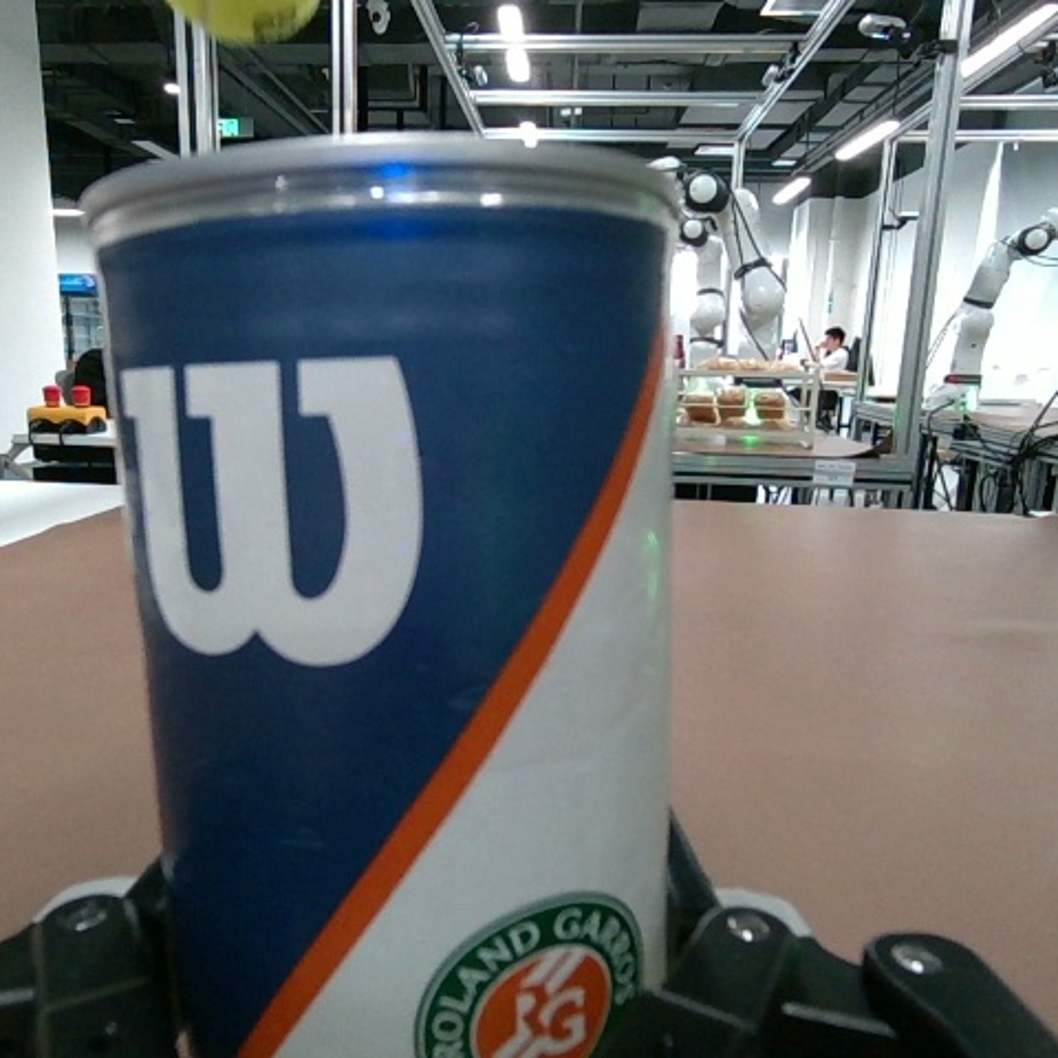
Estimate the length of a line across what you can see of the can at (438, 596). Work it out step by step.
Physical size ~ 6.1 cm
Edges: (139, 596), (668, 596)
Size in pixels = 668 - 139 = 529 px
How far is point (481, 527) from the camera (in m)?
0.086
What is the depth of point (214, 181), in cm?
7.8
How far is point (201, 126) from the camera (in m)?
1.189
